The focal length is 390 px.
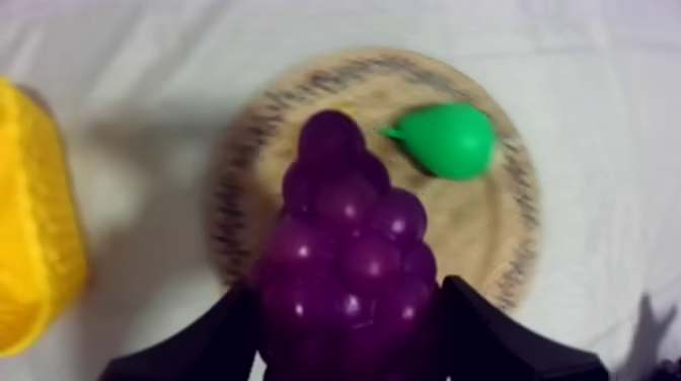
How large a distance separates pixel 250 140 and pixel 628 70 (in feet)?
1.705

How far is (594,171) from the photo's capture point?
408 mm

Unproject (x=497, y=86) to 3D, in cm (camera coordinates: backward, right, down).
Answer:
(-39.4, 17.2, -11.7)

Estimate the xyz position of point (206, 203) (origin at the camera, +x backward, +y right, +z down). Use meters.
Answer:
(-0.351, -0.125, 0.009)

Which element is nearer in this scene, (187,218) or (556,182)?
(187,218)

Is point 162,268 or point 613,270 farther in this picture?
point 613,270

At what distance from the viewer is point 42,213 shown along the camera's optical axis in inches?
9.37

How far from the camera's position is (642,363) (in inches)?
17.04

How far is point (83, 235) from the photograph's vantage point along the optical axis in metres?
0.332

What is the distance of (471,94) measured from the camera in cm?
38.3

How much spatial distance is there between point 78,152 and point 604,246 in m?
0.613

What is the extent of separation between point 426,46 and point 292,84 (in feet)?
0.478

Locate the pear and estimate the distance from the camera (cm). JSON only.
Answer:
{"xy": [447, 140], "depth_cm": 33.2}

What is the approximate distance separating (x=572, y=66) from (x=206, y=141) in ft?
1.431

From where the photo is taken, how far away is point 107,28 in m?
0.331

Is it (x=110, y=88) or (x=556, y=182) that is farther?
(x=556, y=182)

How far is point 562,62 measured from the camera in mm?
410

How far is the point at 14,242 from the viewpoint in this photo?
0.312m
